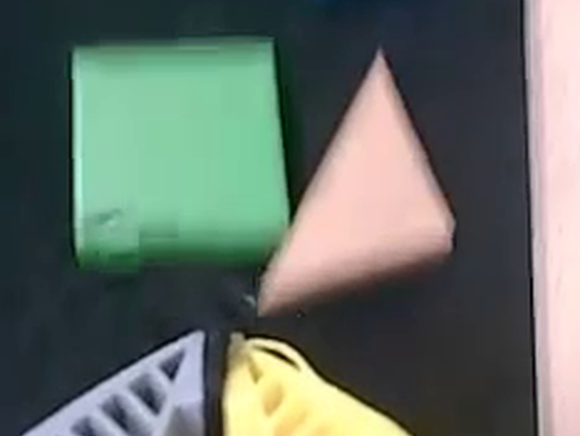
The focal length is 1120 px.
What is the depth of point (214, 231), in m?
0.180
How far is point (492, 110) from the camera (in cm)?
19.9
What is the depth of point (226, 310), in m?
0.183
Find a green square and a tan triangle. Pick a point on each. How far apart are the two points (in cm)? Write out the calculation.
Green square: at (179, 162), depth ≈ 18.4 cm
Tan triangle: at (373, 216), depth ≈ 18.3 cm
Gap in the image plane ≈ 3.3 cm
Depth gap = 18.4 - 18.3 = 0.1 cm
Total distance = √(gap in the image plane² + depth gap²) = √(3.3² + 0.1²) = 3.3 cm
